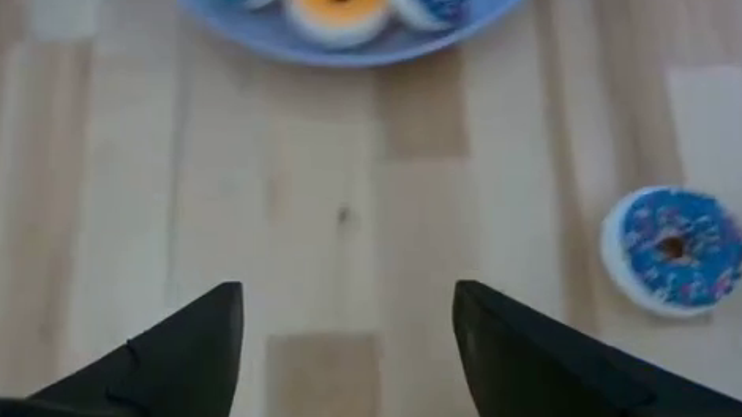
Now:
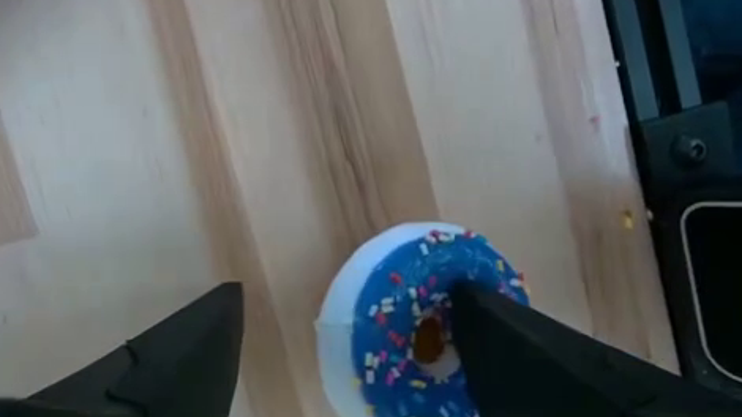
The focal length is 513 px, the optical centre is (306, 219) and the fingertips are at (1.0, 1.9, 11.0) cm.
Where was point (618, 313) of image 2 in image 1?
out of view
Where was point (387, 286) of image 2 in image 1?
[644, 214]
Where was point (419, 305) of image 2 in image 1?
[666, 228]
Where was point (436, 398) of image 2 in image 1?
[679, 274]
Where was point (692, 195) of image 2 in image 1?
out of view
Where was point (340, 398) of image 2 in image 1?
[611, 262]
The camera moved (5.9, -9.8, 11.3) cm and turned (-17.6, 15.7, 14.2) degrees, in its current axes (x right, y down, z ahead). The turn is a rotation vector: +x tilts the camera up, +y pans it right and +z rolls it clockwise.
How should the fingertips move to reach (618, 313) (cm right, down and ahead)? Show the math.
In image 1: out of view, so can't triangulate
Depth ≈ 12.1 cm
Right of the camera = (x - centre x) × depth / focal length = (618 - 306) × 12.1 / 513 = 7.4 cm
Down from the camera = (y - centre y) × depth / focal length = (313 - 219) × 12.1 / 513 = 2.2 cm
Offset = (right, down, depth) - fingertips = (7.4, 2.2, 12.1) - (1.0, 1.9, 11.0) = (6.4, 0.3, 1.1) cm
Between the fingers? no
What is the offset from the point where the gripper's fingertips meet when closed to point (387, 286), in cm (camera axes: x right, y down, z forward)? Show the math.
In image 1: (644, 214)
Lens distortion: small
With the camera's turn undone = (644, 214) rotated by (17.6, -15.7, -14.2) degrees = (457, -1)
Disparity in y = -1 - 286 = -287 px
Pixels from centre = -1 - 219 = -220 px
Depth = (focal length × move down - pixels from centre × move ahead) / disparity = (513 × (-9.8) - (-220) × 11.3) / (-287) = (-5027.4 - (-2486)) / (-287) = -2541.4 / (-287) = 8.9 cm
Right of the camera = (x - centre x) × depth / focal length = (387 - 306) × 8.9 / 513 = 1.4 cm
Down from the camera = (y - centre y) × depth / focal length = (286 - 219) × 8.9 / 513 = 1.2 cm
Offset = (right, down, depth) - fingertips = (1.4, 1.2, 8.9) - (1.0, 1.9, 11.0) = (0.4, -0.7, -2.1) cm
Between the fingers? maybe
